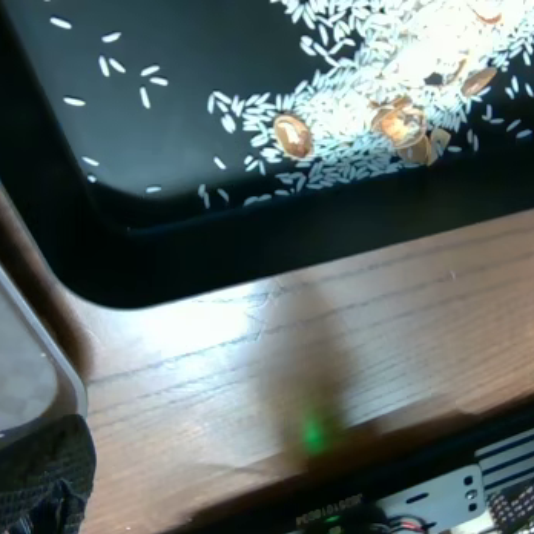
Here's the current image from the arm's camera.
State whether the black tray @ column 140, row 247 appears left or right of the gripper. -> left
How far ahead, along the approach direction, is the black tray from the gripper fingers in mm? Leave out the unit. -> 116
